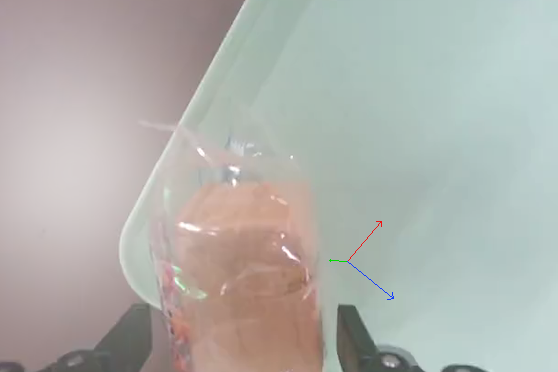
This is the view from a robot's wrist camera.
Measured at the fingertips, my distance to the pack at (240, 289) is 3.0 centimetres.
